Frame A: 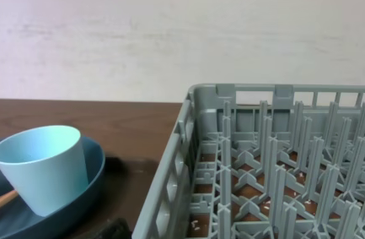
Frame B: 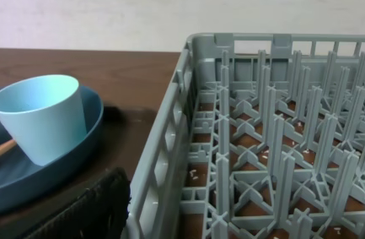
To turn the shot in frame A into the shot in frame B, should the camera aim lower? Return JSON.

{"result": "yes"}

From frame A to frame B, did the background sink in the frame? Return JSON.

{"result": "no"}

